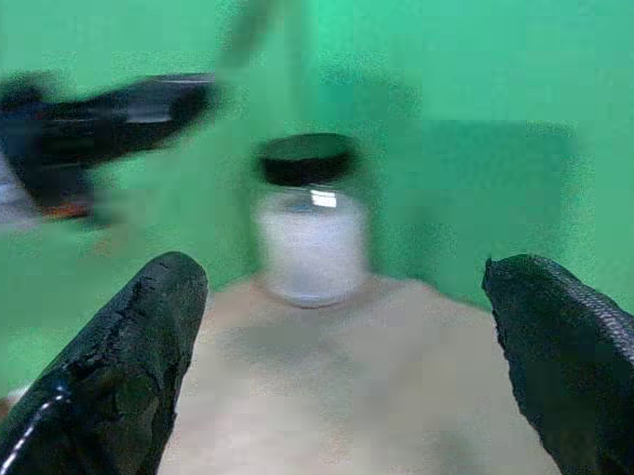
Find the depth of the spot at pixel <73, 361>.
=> Around 0.061 m.
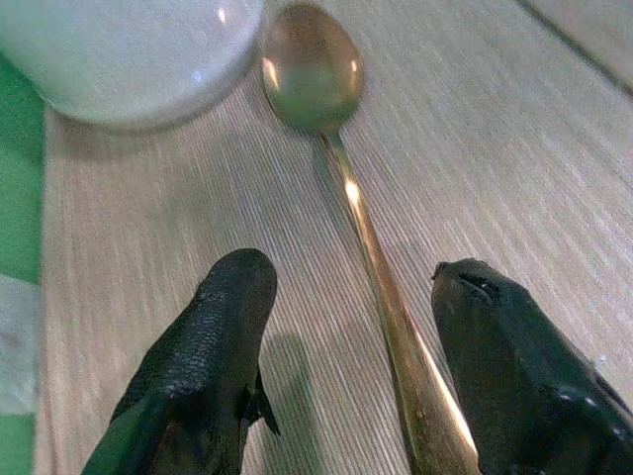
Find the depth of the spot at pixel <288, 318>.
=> Around 0.145 m.
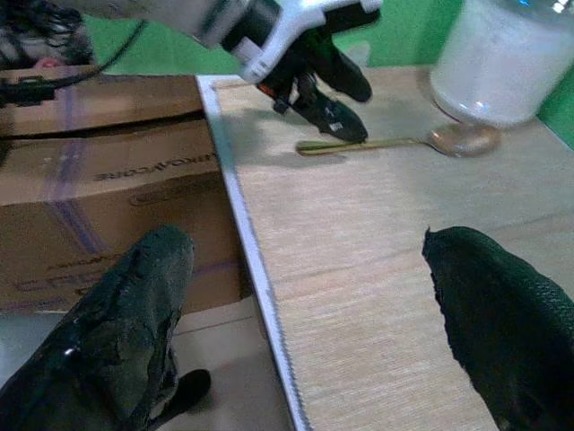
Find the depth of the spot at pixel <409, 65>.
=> Around 0.418 m.
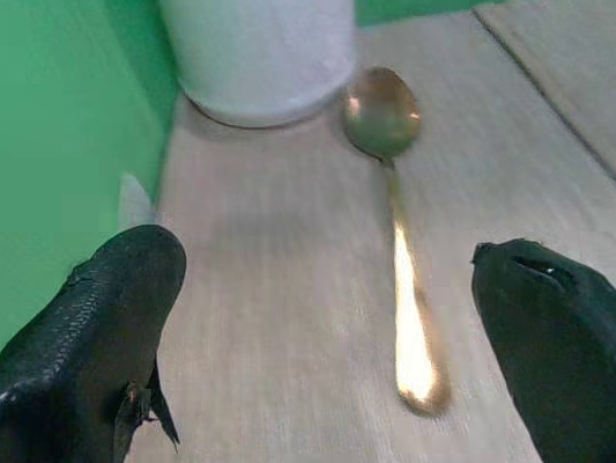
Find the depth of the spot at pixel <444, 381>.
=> Around 0.196 m.
